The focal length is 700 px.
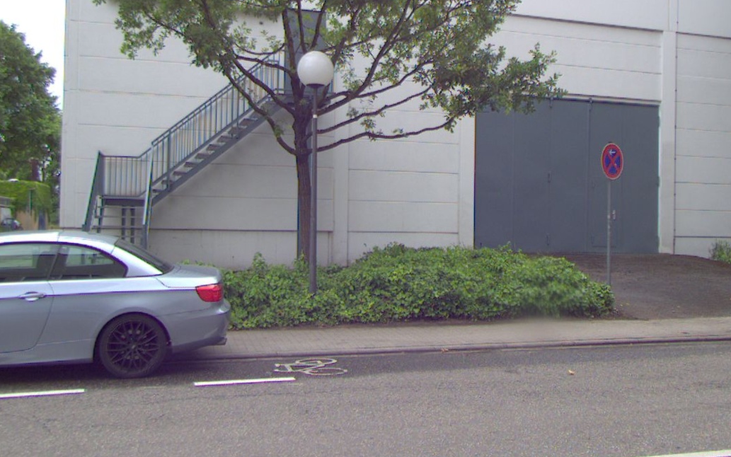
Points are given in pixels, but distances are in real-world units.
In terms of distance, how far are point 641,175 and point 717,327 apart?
10.5 meters

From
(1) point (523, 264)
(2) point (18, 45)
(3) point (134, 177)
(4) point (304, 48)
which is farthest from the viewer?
(2) point (18, 45)

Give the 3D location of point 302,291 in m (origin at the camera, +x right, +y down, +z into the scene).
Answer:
(-0.96, 0.93, 10.62)

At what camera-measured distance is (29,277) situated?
6802 mm

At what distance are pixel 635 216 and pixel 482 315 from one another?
11.0m

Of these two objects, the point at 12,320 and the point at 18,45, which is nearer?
the point at 12,320

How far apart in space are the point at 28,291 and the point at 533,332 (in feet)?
20.7

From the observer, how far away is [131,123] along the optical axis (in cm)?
1595

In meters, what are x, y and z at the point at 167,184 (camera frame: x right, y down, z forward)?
(-4.39, -0.93, 15.40)

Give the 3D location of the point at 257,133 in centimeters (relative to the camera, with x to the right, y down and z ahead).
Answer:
(-260, -222, 1678)

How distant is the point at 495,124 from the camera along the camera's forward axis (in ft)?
61.4

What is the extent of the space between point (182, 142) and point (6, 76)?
30575 mm

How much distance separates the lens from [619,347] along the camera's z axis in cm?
880

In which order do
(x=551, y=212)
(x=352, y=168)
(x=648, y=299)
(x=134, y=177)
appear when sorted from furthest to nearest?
(x=551, y=212) → (x=352, y=168) → (x=134, y=177) → (x=648, y=299)

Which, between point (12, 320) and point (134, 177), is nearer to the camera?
point (12, 320)

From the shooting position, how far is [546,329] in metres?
9.89

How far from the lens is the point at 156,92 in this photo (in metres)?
16.1

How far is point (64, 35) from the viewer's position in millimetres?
15518

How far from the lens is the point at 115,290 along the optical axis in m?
6.96

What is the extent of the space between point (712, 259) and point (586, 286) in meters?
7.45

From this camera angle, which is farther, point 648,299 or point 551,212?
point 551,212

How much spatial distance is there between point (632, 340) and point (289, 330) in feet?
15.0

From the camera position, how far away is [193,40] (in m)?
10.5
